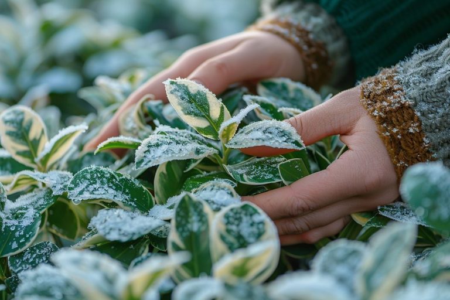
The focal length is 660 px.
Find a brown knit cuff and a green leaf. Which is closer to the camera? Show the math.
Brown knit cuff: at (395, 120), depth ≈ 53.6 cm
Green leaf: at (191, 237), depth ≈ 45.4 cm
Depths: 45.4 < 53.6
Closer: green leaf
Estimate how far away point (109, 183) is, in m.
0.528
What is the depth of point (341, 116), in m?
0.554
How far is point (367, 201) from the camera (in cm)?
54.8
